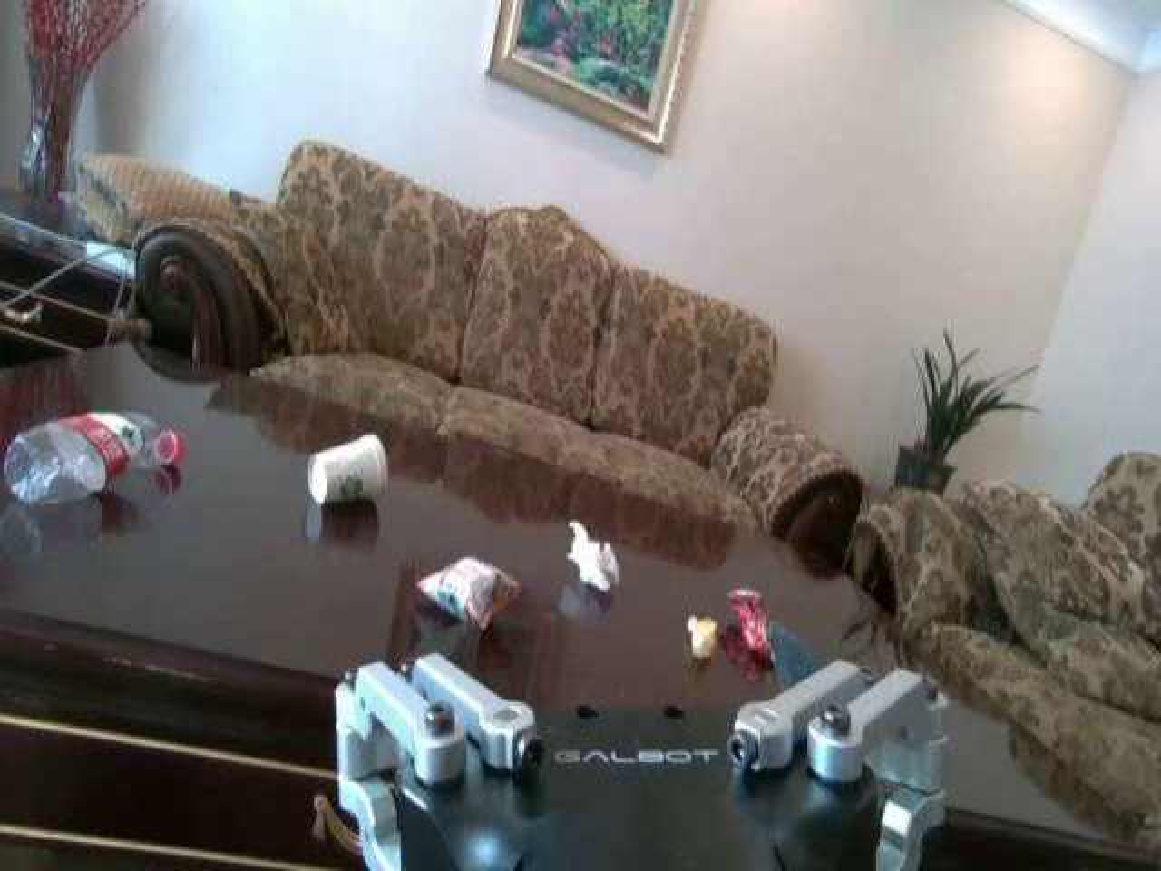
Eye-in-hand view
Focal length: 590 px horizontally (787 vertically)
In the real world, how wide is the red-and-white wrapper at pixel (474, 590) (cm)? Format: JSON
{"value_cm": 8.4}
